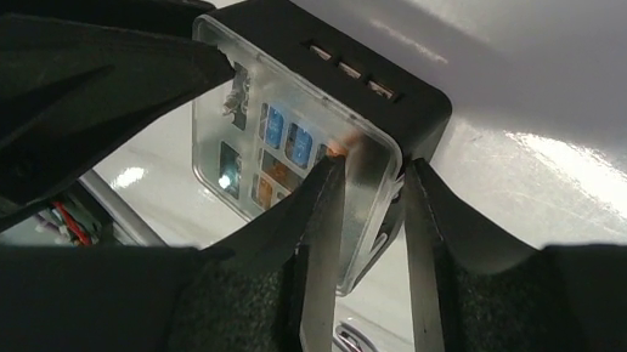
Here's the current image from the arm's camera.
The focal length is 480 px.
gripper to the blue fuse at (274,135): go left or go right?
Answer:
Left
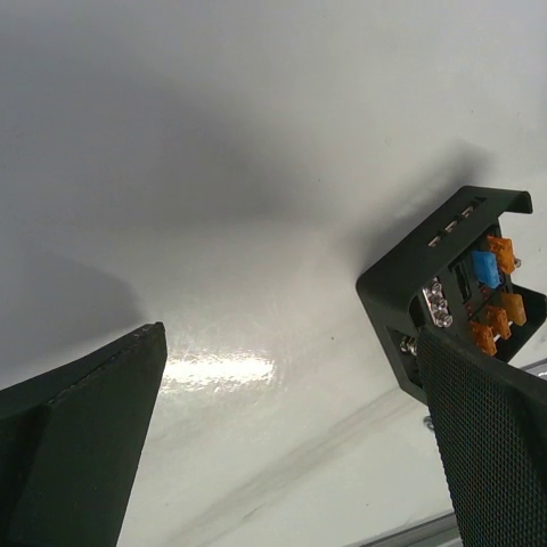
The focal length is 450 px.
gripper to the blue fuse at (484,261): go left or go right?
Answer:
Right
